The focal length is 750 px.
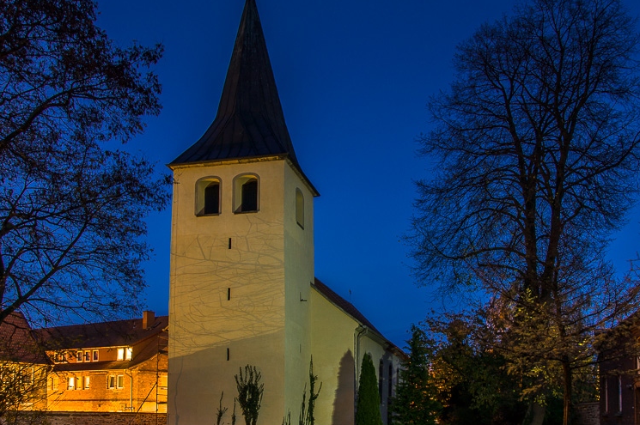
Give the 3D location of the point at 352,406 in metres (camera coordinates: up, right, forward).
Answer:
(-7.26, 1.22, 27.92)

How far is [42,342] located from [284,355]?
36.3ft

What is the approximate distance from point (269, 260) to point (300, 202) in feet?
12.1

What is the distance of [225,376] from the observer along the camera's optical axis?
25.2 meters

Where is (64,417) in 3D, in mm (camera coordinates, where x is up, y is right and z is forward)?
(-7116, -8835, 26233)

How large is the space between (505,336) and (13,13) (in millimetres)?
10096

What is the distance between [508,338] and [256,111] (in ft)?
59.9

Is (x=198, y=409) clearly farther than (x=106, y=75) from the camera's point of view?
Yes

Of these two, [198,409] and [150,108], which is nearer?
[150,108]

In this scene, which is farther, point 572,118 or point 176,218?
point 176,218

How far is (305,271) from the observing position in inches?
1126

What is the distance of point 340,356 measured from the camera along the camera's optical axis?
94.0 ft

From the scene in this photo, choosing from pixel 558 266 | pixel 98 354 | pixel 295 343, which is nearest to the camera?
pixel 558 266

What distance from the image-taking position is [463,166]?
23.6 meters

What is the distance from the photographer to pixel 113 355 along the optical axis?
154 feet

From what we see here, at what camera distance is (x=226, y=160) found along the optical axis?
27.0 m

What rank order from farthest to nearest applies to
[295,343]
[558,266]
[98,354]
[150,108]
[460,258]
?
[98,354] > [295,343] > [460,258] > [150,108] > [558,266]

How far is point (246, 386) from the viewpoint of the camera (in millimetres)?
24702

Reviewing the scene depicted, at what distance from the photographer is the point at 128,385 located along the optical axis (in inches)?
1725

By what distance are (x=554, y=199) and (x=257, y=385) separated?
11.3 m

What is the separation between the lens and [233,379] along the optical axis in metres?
25.1

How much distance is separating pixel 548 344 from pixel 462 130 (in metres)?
13.3

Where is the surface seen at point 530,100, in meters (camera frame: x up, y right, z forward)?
(3.58, 6.69, 23.57)
